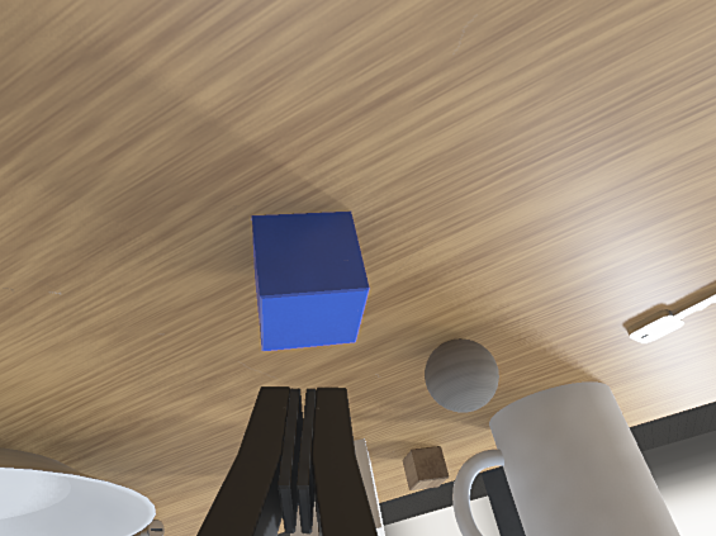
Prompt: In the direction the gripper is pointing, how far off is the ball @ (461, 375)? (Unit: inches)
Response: Something like 2.6 inches.

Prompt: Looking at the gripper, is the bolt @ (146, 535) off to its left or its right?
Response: The answer is left.

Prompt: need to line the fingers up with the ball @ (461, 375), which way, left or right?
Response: Easy: right.

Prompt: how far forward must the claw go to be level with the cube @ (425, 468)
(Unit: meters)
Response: Estimated 0.122 meters.

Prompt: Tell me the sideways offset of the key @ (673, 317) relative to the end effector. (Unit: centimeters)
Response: From here, 15.6 centimeters to the right.

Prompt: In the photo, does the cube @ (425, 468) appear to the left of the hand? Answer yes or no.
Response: No.

